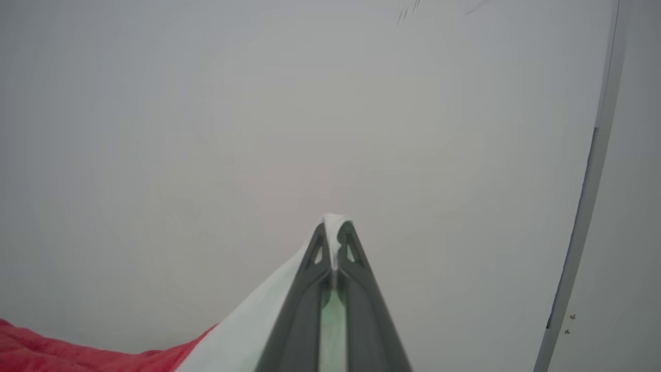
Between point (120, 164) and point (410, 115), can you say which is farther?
point (120, 164)

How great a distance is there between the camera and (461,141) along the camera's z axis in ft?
1.251

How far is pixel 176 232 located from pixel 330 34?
0.476 m

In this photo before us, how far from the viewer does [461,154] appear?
1.260ft

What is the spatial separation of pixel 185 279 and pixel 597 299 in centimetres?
79.6

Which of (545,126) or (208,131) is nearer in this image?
(545,126)

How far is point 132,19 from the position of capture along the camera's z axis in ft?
1.460

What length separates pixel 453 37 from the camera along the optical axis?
0.361 metres

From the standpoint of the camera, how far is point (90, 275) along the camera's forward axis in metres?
0.585

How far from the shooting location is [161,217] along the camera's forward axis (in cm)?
52.1

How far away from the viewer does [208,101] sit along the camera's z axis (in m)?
0.448

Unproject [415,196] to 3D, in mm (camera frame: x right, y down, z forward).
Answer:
(141, 19, 411)

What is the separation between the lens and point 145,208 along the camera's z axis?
1.717 ft

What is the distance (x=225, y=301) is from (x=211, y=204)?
0.219 meters

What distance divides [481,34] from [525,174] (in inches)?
8.42

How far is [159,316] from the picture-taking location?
1.885ft

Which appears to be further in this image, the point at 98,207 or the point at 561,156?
the point at 98,207

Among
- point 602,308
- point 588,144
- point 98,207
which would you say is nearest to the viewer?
point 588,144

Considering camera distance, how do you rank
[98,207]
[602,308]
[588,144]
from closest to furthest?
[588,144] < [602,308] < [98,207]

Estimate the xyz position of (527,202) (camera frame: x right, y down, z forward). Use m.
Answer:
(0.305, 0.027, 0.381)

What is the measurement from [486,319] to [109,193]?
783 millimetres

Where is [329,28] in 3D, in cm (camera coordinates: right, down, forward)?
(0.2, -24.2, 38.9)

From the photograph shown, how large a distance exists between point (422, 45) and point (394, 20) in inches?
2.15
